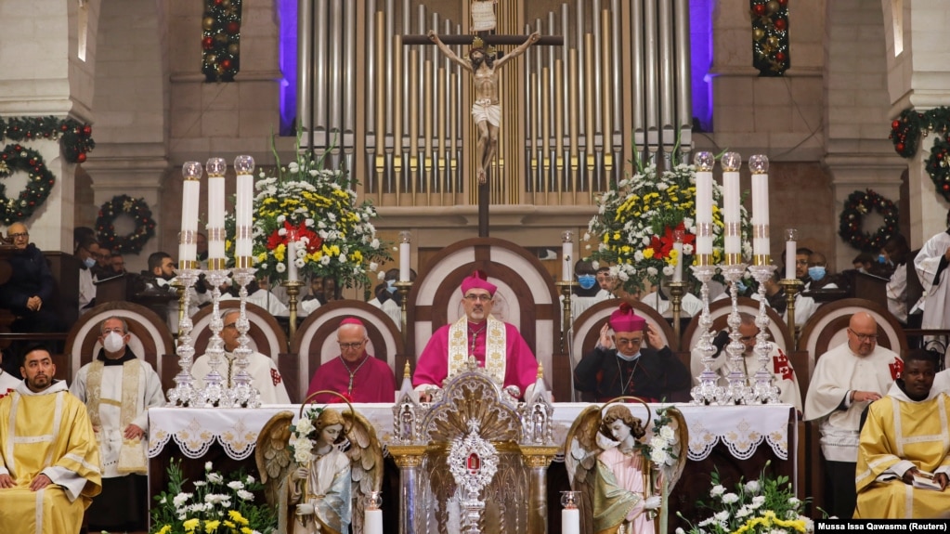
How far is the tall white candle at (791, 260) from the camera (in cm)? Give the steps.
Opposite edges: (790, 240), (790, 279)
Actual size ~ 27.7 cm
Apparent size = 279 - 240 = 39 px
Focal length ~ 1410 px
Depth = focal length * actual size / apparent size = 1410 * 27.7 / 39 = 1001.5 cm
